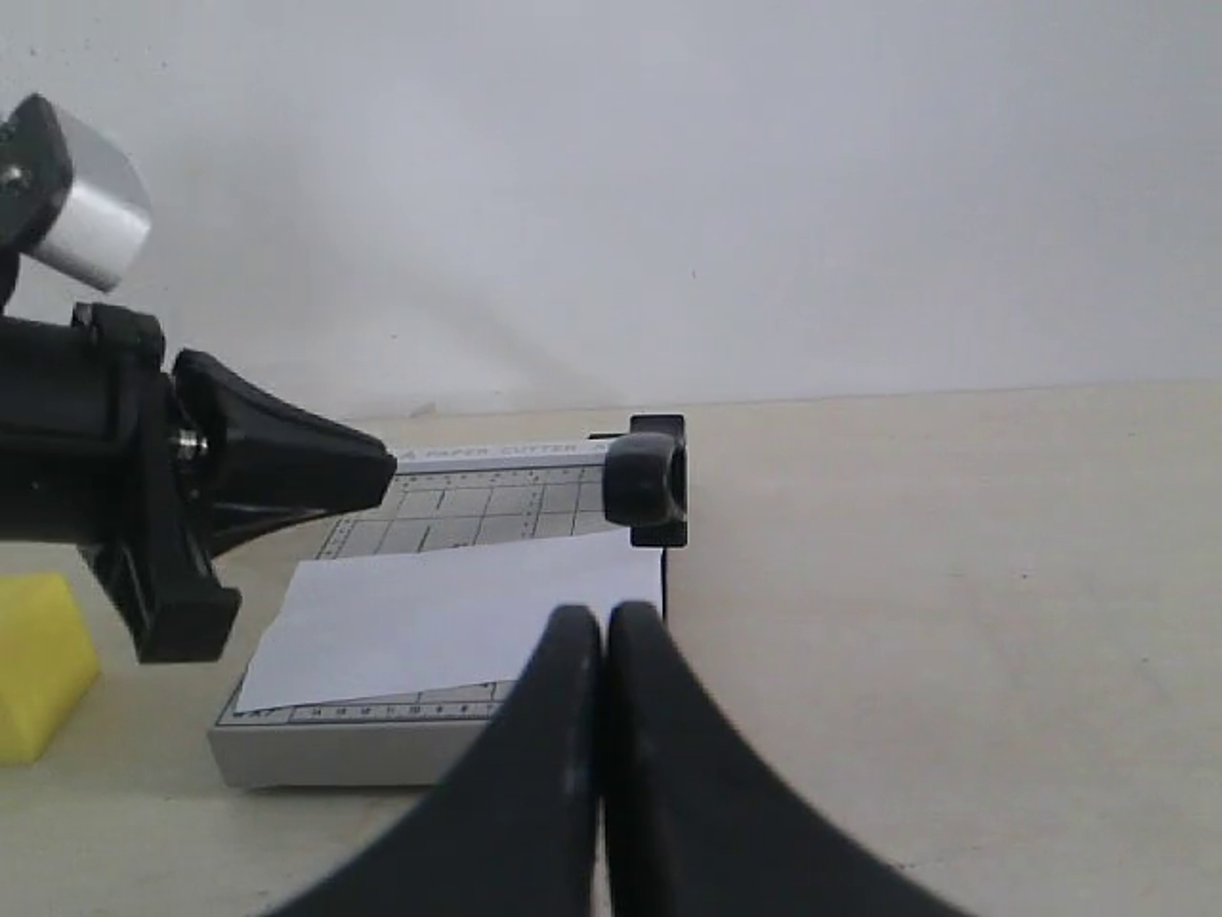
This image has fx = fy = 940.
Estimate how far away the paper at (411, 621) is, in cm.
42.7
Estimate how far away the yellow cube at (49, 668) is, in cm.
43.1
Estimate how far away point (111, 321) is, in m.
0.29
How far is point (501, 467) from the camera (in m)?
0.55
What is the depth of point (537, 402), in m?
0.71
